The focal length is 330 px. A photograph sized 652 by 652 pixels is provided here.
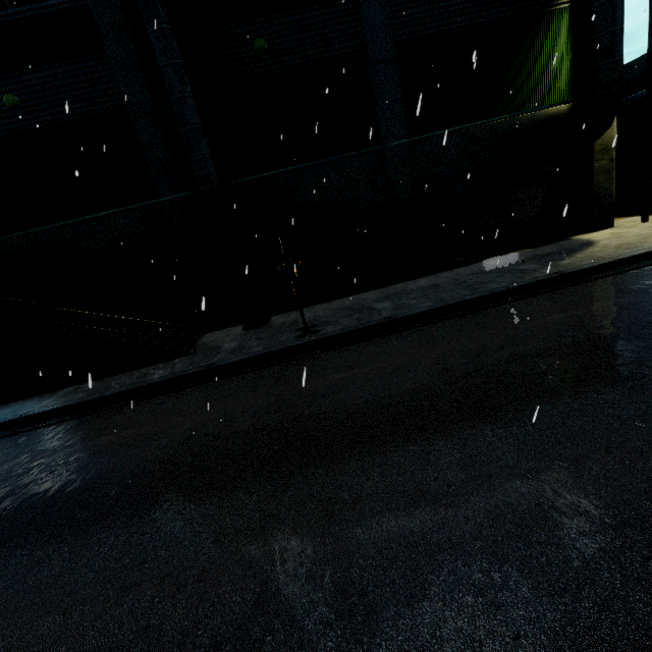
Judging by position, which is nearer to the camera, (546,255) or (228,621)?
(228,621)

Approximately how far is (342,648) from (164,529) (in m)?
2.65

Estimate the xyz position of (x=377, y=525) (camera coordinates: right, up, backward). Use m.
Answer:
(0.54, -2.09, -3.42)

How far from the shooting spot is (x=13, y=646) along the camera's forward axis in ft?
10.2

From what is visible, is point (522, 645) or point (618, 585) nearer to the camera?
point (522, 645)

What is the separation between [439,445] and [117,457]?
560 cm

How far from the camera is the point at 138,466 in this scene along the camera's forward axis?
5531mm

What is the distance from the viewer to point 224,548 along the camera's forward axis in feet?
11.8

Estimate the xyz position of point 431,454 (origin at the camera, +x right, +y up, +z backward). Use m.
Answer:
(1.35, -1.65, -4.18)

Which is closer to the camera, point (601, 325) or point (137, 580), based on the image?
point (137, 580)

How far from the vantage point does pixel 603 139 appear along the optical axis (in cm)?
1237

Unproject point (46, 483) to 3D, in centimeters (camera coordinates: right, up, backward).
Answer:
(-489, -275, -570)

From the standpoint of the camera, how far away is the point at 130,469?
5.49 meters

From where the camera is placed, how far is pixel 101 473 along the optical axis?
5.59 metres

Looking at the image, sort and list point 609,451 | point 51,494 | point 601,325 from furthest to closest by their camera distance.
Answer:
point 601,325 > point 51,494 > point 609,451

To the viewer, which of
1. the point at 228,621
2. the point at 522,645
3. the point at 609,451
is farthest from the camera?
the point at 609,451

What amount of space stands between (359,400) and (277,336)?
4678mm

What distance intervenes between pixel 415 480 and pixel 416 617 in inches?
55.6

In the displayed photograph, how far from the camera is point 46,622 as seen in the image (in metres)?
3.26

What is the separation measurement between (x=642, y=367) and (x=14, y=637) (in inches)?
327

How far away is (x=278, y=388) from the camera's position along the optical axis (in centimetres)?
709

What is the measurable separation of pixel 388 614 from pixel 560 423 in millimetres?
3125

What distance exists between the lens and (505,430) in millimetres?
4281
